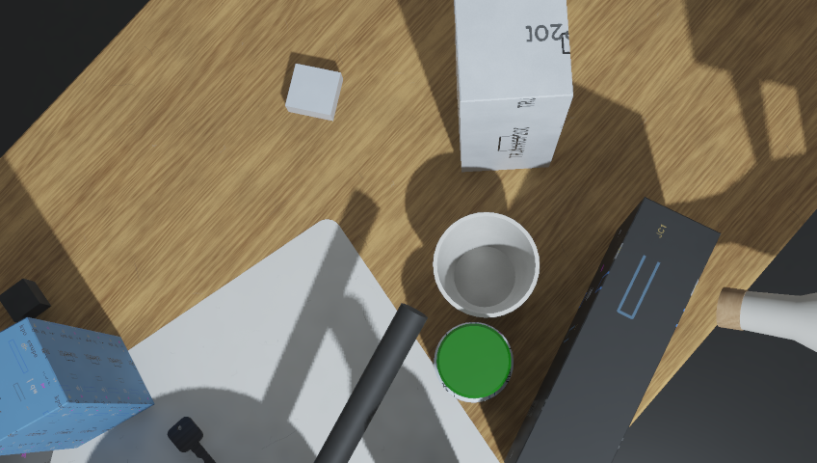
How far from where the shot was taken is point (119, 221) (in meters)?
0.964

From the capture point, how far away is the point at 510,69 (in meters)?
0.739

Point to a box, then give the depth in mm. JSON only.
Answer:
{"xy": [64, 386], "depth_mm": 742}

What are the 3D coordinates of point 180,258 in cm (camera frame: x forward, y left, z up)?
(95.6, 19.5, -2.3)

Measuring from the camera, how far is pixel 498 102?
0.743 metres

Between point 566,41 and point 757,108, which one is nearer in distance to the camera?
point 566,41

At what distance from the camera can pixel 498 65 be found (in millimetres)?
740

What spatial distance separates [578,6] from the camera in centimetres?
97.3

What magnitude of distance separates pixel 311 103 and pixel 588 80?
23.8 centimetres

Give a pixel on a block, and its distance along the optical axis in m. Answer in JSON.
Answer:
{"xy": [314, 92], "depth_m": 0.953}

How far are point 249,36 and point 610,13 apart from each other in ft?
1.039

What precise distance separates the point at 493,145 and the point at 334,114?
171 mm

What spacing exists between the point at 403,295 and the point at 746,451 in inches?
40.02

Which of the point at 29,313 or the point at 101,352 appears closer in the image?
the point at 101,352

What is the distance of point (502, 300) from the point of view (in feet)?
3.058

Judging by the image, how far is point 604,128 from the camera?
0.955 metres

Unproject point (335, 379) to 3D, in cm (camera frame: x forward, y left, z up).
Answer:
(93.2, 6.1, -12.3)

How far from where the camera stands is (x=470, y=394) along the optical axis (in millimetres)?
825

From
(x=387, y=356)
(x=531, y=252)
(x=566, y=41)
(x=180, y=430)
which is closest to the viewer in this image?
(x=566, y=41)
